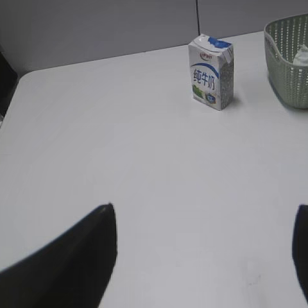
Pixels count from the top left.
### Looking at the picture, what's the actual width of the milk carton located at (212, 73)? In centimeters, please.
about 7 cm

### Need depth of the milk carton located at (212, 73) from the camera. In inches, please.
about 19 in

